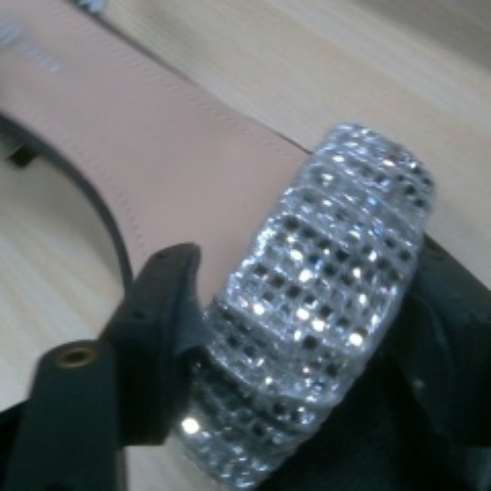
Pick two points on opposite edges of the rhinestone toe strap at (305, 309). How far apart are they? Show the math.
Actual span ~ 3.4 cm
Edges: (238, 264), (372, 355)
Span in the image = sqrt((372 - 238)**2 + (355 - 264)**2) = 162 px
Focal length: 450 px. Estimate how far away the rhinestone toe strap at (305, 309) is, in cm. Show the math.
Distance from the camera = focal length * actual span / span in the image = 450 * 3.4 / 162 = 9.4 cm
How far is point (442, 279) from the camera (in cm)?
8.3
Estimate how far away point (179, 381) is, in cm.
7.9
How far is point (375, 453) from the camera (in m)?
0.097
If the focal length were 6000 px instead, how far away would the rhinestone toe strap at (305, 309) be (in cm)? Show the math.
Distance from the camera = focal length * actual span / span in the image = 6000 * 3.4 / 162 = 125.9 cm
